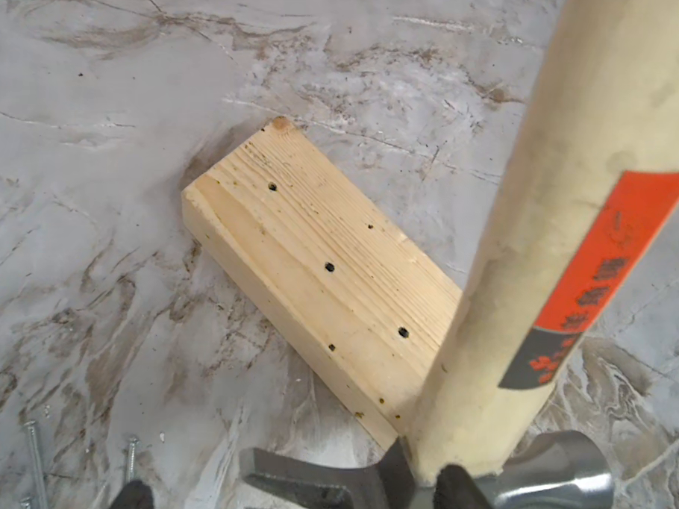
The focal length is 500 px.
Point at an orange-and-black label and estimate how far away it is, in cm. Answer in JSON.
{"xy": [640, 204], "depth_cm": 9.1}
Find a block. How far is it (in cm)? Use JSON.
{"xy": [347, 287], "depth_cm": 25.8}
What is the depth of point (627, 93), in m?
0.081
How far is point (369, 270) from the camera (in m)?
0.263
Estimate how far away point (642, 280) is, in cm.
33.0
